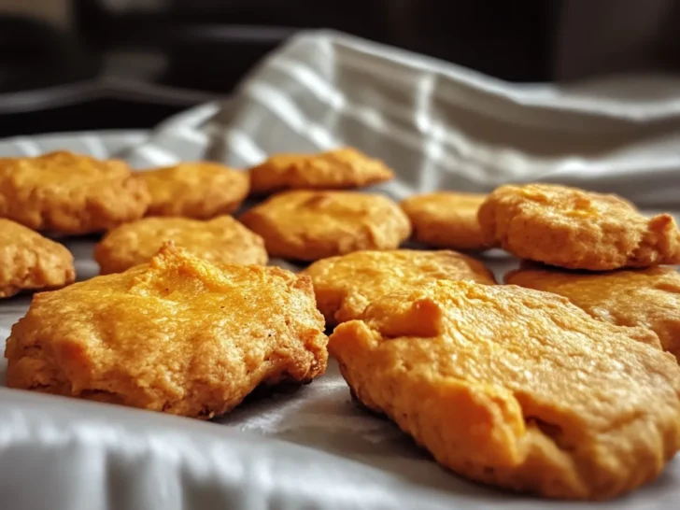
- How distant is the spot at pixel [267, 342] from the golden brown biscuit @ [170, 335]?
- approximately 0.7 inches
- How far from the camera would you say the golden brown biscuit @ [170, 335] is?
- approximately 8.7 inches
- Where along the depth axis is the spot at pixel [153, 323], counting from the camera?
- approximately 8.8 inches
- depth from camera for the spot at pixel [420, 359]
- approximately 8.3 inches
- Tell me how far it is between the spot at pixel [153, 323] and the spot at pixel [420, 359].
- approximately 2.1 inches
